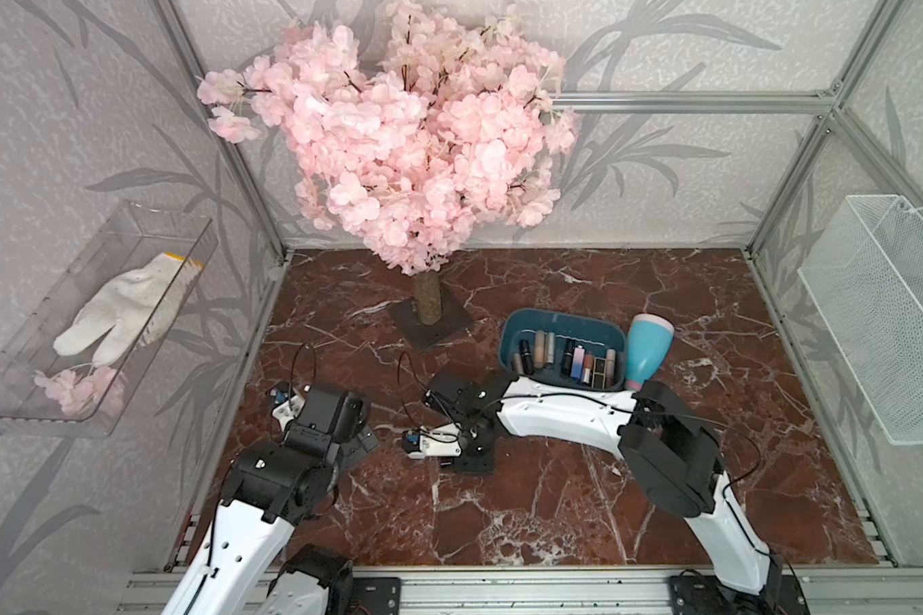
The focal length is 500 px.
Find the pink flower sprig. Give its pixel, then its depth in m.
(90, 392), 0.609 m
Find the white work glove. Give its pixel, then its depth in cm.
(132, 309), 68.6 cm
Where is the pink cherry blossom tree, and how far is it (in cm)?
(457, 127), 67.5 cm
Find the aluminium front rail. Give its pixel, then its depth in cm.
(443, 606), 76.2 cm
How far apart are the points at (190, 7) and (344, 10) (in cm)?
25.6
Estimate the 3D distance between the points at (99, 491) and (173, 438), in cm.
16.1
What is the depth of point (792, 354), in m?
1.081
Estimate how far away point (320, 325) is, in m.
1.087
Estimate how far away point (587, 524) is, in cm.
82.7
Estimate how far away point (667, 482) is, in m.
0.510
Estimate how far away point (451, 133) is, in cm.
66.1
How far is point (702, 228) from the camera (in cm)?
124.3
